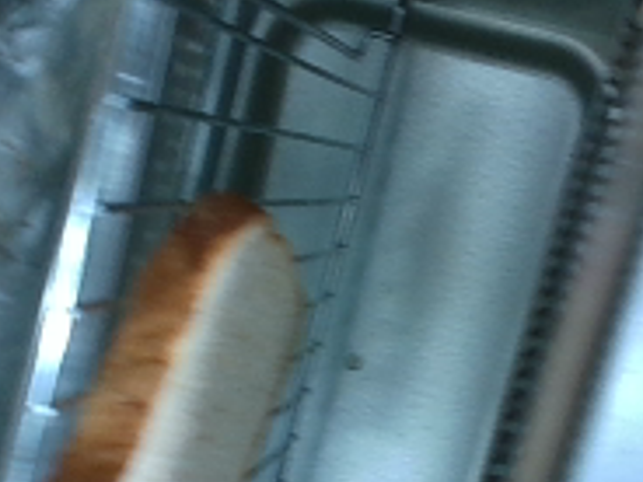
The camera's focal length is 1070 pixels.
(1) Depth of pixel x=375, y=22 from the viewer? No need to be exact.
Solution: The depth is 39 cm.
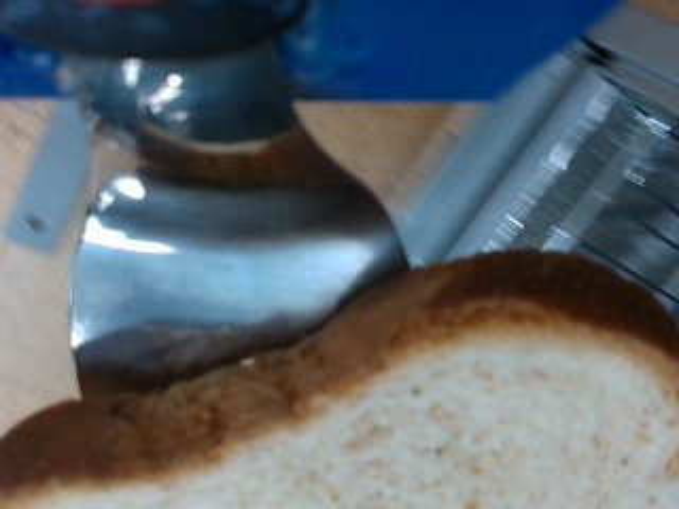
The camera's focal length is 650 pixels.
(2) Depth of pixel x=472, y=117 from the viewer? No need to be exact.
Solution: The depth is 29 cm.
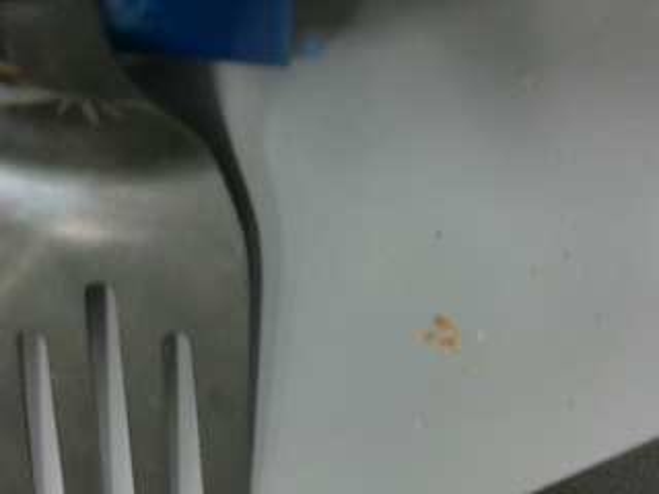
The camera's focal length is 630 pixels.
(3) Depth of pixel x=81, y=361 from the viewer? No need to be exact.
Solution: The depth is 10 cm.
